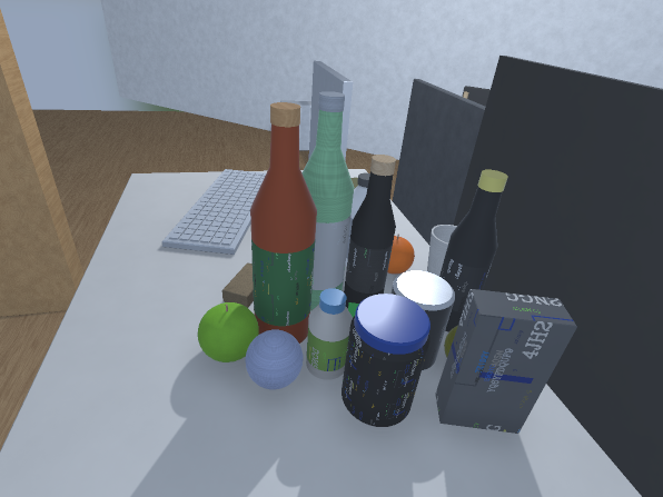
[INFO] the keyboard @ (218, 215) distance to camera: 30 in
[INFO] sensor-to-box @ (502, 359) distance: 15 in
[INFO] the bottle @ (329, 197) or the jar @ (384, 358) nearer camera: The jar
